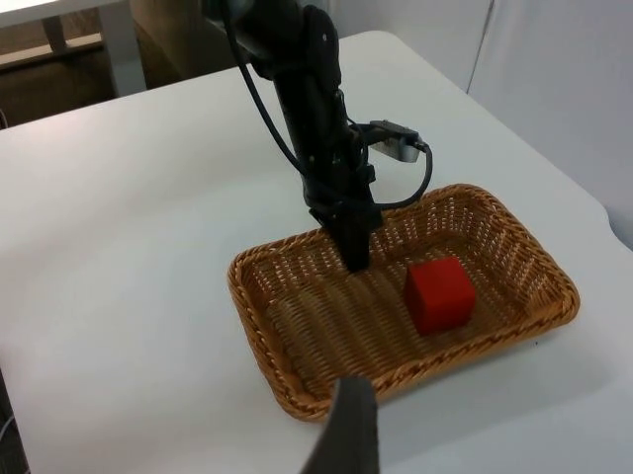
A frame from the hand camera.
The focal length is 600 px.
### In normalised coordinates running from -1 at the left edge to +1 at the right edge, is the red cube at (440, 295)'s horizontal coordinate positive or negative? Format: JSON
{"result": "positive"}

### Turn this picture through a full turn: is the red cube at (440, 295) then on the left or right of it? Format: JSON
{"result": "right"}

